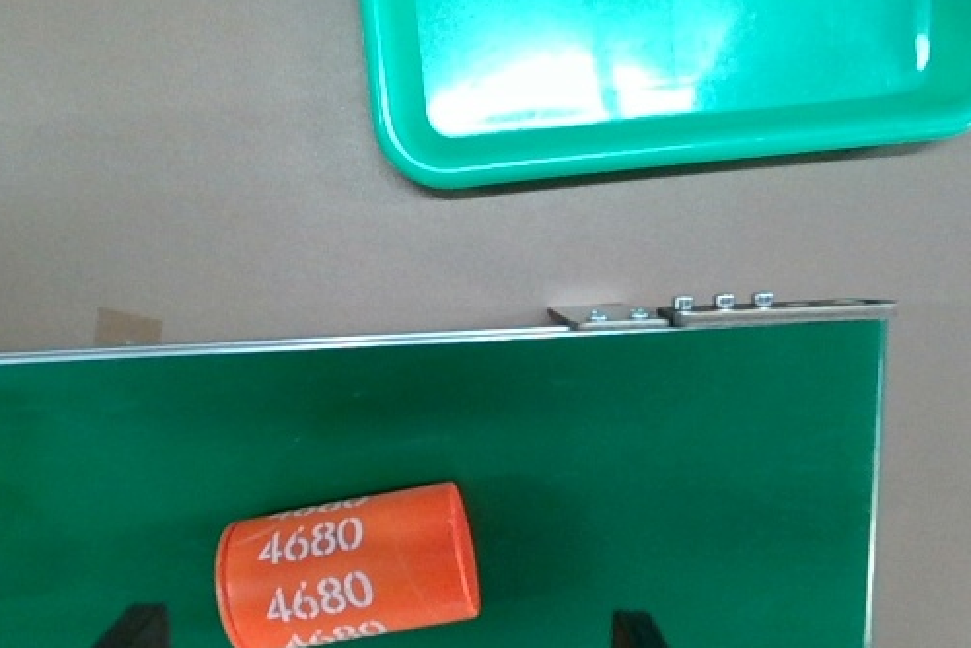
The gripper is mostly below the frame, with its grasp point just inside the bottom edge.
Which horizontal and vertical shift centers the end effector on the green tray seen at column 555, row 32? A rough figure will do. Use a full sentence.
Before approaching the green tray seen at column 555, row 32, the arm must first move 58 millimeters right and 176 millimeters up.

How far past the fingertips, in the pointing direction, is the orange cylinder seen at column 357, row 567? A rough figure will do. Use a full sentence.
The along-axis distance from the fingertips to the orange cylinder seen at column 357, row 567 works out to 70 millimeters.

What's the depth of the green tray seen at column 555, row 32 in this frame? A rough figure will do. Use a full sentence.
The image puts the green tray seen at column 555, row 32 at a depth of 313 millimeters.

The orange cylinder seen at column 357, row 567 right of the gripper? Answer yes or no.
no

